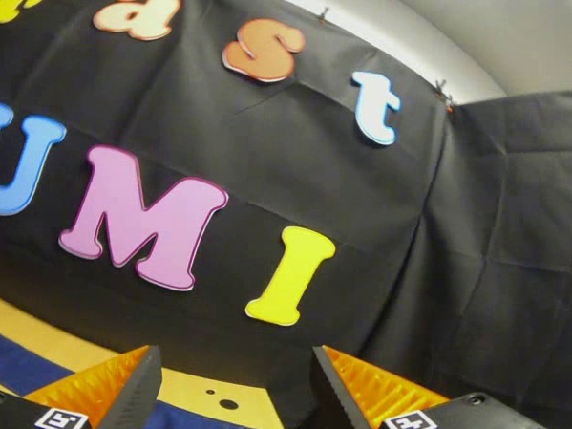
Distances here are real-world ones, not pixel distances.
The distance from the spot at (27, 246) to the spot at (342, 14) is 158.7 cm.
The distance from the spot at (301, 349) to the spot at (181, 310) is 39.5 cm.
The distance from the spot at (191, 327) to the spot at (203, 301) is 10.0 cm.
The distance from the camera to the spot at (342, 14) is 111.4 cm.
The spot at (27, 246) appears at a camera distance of 58.3 cm.
